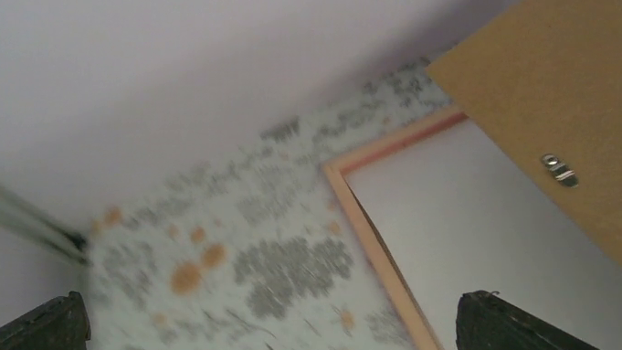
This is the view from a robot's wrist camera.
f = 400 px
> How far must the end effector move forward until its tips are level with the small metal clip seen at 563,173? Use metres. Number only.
0.126
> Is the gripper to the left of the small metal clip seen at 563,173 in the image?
yes
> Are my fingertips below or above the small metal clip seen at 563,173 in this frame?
below
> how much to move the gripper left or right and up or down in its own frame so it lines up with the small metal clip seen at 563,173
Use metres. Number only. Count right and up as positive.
[0.163, -0.020]
